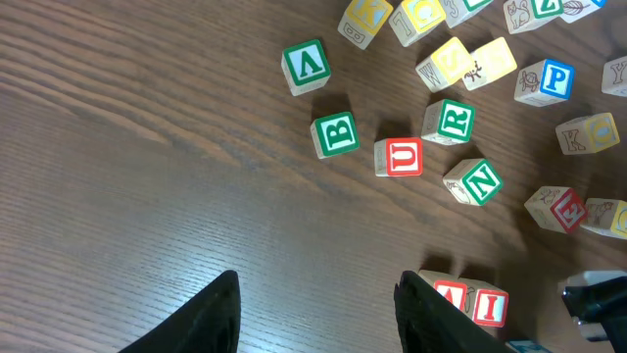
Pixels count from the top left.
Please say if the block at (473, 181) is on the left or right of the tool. For the block at (473, 181), it's right.
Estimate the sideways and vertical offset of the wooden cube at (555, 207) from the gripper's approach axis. Move the gripper 20.9 cm to the right and 7.2 cm down.
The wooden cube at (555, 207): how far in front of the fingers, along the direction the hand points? Still 16.4 cm.
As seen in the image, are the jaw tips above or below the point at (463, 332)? The jaw tips appear above the point at (463, 332) in the image.
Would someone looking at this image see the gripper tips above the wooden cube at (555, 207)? No.
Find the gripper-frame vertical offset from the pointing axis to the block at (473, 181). The TCP, moving up or down in the gripper frame to center on the block at (473, 181), needs to go 4.7 cm down.
